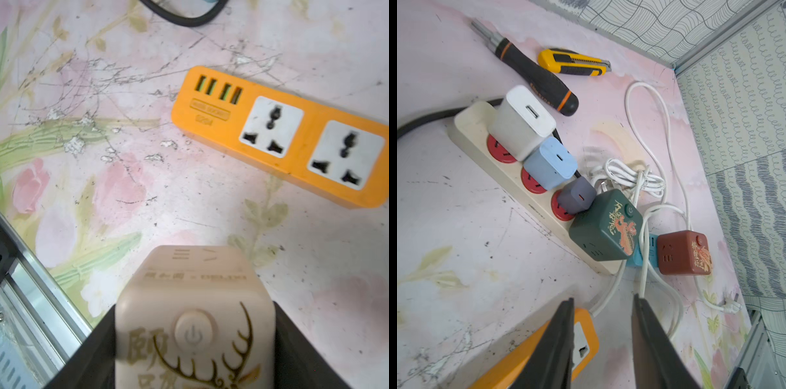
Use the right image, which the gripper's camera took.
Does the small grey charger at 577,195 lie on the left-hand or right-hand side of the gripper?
left
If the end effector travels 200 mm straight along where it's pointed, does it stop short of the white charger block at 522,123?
no
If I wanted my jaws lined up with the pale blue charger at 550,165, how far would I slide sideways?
52 mm left
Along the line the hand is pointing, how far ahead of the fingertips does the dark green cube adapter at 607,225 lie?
approx. 119 mm
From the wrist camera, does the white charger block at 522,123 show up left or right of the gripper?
left
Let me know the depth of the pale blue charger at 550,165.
approx. 216 mm
